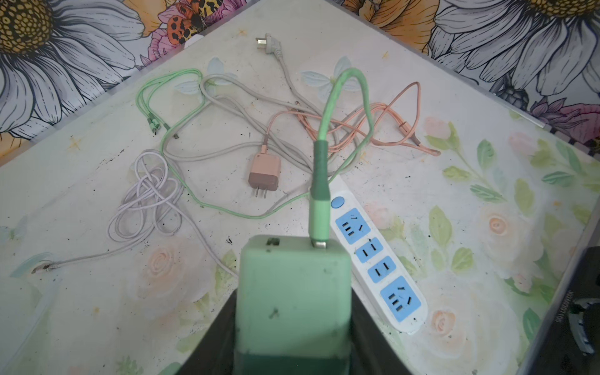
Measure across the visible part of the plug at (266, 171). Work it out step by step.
Physical span ≈ 4.3 cm
Opposite edges: (250, 169), (279, 174)
Span in pixels = sqrt((279 - 250)^2 + (174 - 169)^2) = 29 px
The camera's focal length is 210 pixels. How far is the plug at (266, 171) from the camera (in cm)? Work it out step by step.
Depth = focal length * physical span / span in pixels = 210 * 4.3 / 29 = 31.1 cm
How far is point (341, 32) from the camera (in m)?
0.454
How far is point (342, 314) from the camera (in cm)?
7.2
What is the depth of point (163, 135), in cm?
35.5
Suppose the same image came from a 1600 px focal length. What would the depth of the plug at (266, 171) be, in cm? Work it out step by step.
Depth = focal length * physical span / span in pixels = 1600 * 4.3 / 29 = 237.2 cm
